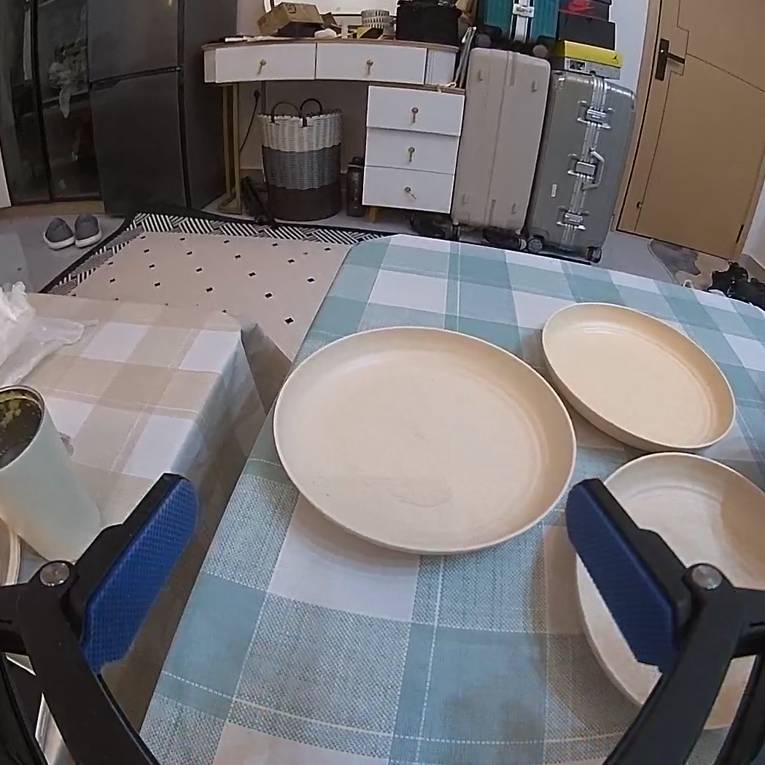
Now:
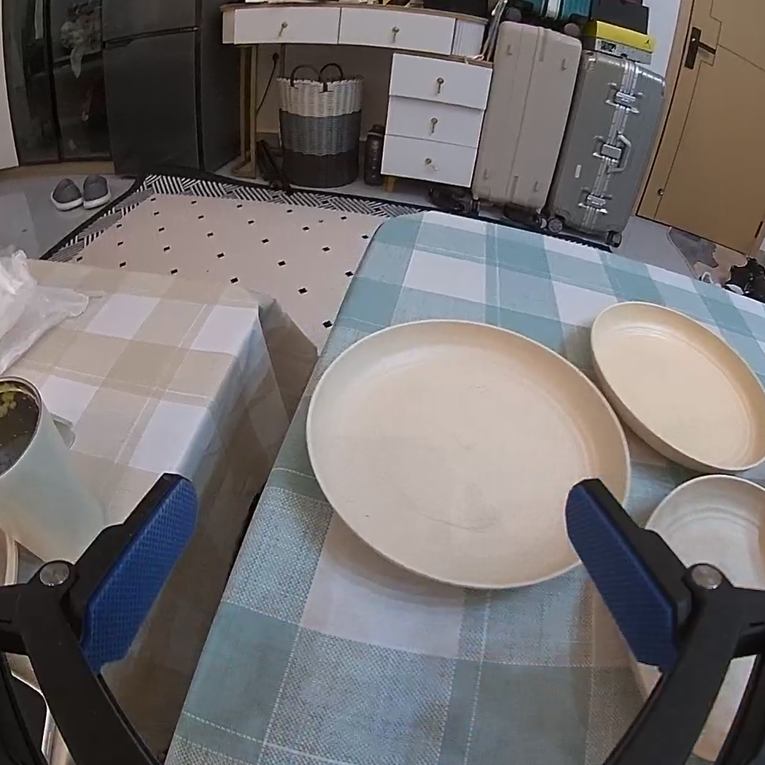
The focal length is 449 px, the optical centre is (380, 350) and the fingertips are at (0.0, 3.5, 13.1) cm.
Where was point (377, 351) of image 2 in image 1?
[339, 355]
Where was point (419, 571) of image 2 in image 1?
[377, 539]
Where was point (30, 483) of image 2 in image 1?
[34, 481]
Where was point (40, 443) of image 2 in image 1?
[44, 440]
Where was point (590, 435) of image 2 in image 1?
[540, 422]
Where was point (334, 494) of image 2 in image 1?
[299, 478]
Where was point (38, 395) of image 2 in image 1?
[42, 401]
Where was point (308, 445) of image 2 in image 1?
[275, 437]
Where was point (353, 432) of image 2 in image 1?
[316, 424]
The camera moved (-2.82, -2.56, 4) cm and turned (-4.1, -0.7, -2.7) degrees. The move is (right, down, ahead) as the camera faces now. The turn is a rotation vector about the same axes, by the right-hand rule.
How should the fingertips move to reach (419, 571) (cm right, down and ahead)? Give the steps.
Match in image 1: (377, 539)
Lens distortion: too large to triangulate
Depth ≈ 22.7 cm
Right of the camera ≈ 2.2 cm
Down from the camera ≈ 12.3 cm
Offset = (right, down, depth) - fingertips = (2.2, 12.3, 22.7) - (0.0, 3.5, 13.1) = (2.2, 8.8, 9.6) cm
If I closed now, would that point be between the fingertips? no
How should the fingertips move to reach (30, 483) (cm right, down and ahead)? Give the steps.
Match in image 1: (34, 481)
Lens distortion: too large to triangulate
Depth ≈ 21.2 cm
Right of the camera ≈ -22.4 cm
Down from the camera ≈ 8.5 cm
Offset = (right, down, depth) - fingertips = (-22.4, 8.5, 21.2) - (0.0, 3.5, 13.1) = (-22.4, 5.0, 8.1) cm
If I closed now, would that point be between the fingertips? no
